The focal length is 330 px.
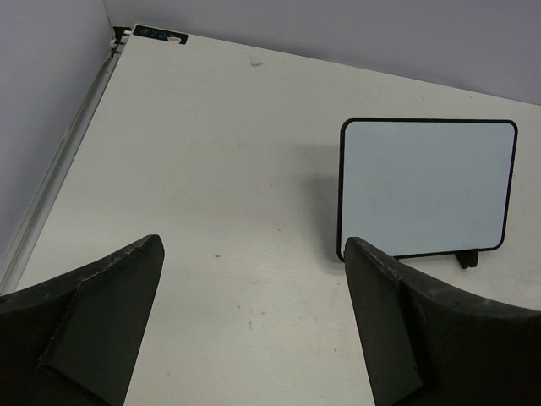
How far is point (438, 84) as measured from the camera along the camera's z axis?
0.785m

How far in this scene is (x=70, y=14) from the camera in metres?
0.551

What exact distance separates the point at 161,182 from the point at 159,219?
0.067 m

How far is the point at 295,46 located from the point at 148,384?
69.5cm

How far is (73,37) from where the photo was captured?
22.46 inches

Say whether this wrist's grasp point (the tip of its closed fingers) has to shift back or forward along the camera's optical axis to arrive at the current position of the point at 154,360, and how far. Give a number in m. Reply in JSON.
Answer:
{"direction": "forward", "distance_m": 0.262}

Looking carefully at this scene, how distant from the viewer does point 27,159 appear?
0.485 m

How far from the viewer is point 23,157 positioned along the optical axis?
47.6 cm

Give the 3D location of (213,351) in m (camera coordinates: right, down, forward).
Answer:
(-0.066, 0.187, 0.427)

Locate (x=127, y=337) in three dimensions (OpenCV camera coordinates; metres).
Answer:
(-0.047, 0.045, 0.113)

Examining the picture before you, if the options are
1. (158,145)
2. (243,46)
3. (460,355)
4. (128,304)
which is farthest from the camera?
(243,46)

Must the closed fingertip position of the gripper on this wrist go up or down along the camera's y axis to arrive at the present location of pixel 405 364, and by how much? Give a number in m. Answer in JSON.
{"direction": "down", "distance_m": 0.024}

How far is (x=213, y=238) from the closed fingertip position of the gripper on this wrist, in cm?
35.9

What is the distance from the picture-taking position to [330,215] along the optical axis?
0.552 meters

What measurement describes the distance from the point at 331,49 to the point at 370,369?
74.9cm

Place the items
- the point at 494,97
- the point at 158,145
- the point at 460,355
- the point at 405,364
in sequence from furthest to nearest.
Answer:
the point at 494,97 > the point at 158,145 > the point at 405,364 > the point at 460,355

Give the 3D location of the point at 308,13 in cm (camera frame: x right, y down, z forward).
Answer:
(8.9, -39.1, 66.6)

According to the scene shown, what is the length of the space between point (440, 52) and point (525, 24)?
147 mm

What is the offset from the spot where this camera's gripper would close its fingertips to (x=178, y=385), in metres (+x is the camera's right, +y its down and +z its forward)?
(-0.099, 0.202, 0.254)

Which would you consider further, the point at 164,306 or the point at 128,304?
the point at 164,306

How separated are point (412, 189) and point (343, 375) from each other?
28.0cm

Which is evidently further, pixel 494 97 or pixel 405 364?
pixel 494 97

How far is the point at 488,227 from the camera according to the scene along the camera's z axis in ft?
1.742

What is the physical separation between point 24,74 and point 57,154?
135 millimetres

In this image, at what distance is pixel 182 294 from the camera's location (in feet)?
1.491

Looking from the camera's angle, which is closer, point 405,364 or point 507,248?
point 405,364

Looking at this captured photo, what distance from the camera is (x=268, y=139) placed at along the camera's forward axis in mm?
609
